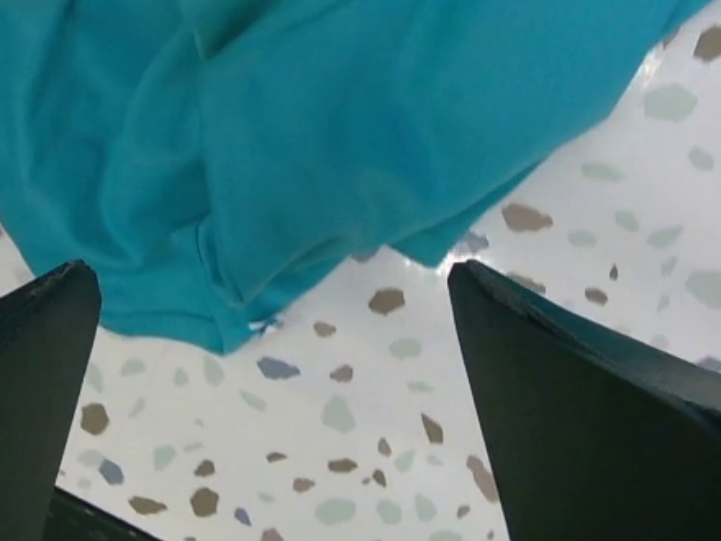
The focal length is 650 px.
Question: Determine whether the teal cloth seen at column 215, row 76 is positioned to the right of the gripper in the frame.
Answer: no

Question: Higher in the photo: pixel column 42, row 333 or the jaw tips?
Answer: the jaw tips

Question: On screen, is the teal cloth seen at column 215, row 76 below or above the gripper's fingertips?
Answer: above

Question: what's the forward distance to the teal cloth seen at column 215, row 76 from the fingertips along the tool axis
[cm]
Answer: approximately 7.6 centimetres

